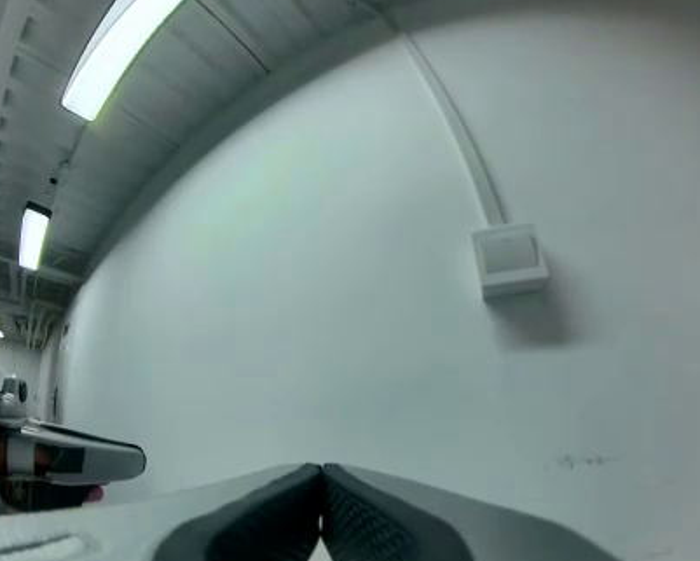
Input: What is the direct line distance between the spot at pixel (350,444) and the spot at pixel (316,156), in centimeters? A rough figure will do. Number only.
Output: 65
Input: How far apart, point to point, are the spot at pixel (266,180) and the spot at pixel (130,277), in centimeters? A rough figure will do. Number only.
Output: 96
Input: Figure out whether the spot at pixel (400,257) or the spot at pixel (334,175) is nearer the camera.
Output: spot at pixel (400,257)
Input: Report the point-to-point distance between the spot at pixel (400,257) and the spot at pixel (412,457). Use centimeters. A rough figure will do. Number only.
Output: 31
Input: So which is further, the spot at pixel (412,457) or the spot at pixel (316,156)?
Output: spot at pixel (316,156)
